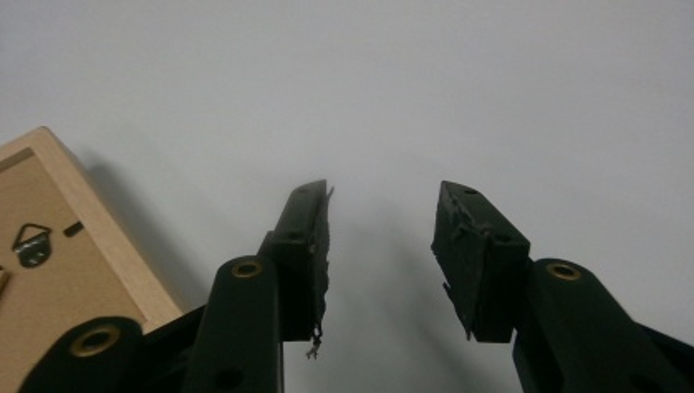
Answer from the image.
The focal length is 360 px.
Pixel (373, 150) appears at a camera distance of 18.0 cm.
In the real scene, pixel (370, 330) and pixel (476, 223) are separated by 7.2 cm, point to point.
The range from the camera to pixel (126, 88) is 21.0 cm.
The camera depth at pixel (370, 330) is 13.4 cm.
Relative to the camera, pixel (77, 168) is deeper than pixel (37, 352) by 3.6 cm.
